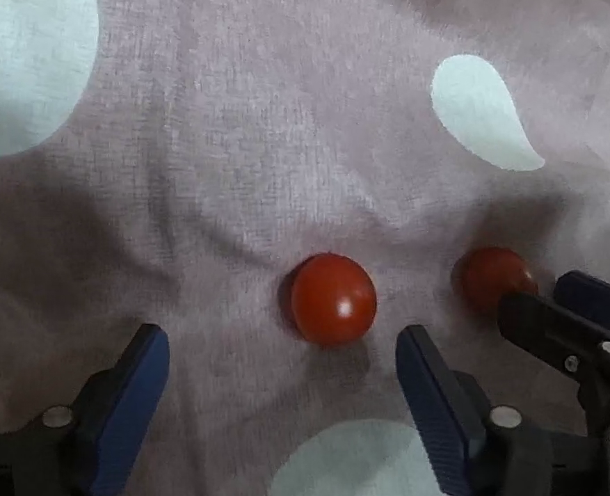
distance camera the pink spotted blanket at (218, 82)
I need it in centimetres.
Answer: About 11.4 centimetres
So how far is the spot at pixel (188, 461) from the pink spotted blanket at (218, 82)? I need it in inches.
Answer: About 4.4 inches
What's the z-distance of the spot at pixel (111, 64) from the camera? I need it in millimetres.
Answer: About 97 millimetres
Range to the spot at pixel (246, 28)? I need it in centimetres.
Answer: About 11.8 centimetres
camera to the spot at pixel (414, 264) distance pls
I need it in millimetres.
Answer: About 146 millimetres
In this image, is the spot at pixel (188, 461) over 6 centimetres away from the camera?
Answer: Yes
